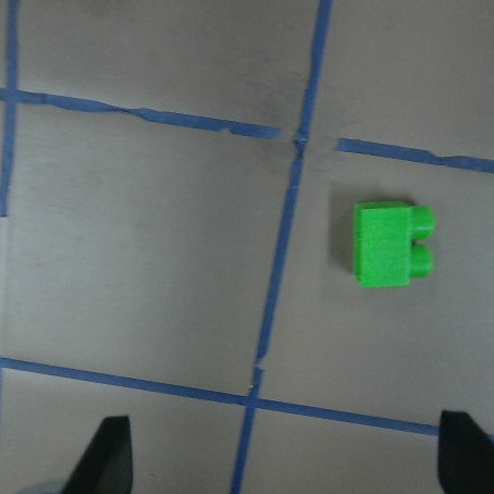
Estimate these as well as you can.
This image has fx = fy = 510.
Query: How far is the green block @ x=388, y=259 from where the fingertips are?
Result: Approximately 10.1 inches.
